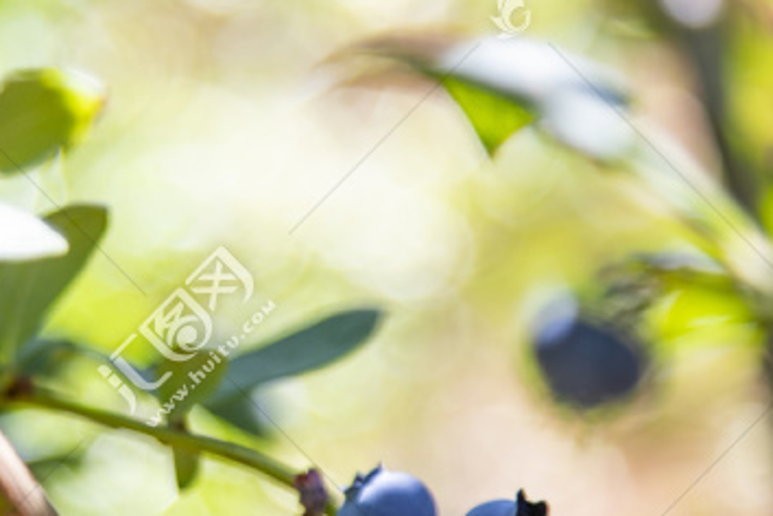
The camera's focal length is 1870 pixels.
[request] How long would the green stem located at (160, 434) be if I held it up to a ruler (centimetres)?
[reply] 4 centimetres.
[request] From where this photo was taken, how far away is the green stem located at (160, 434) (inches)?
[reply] 11 inches.
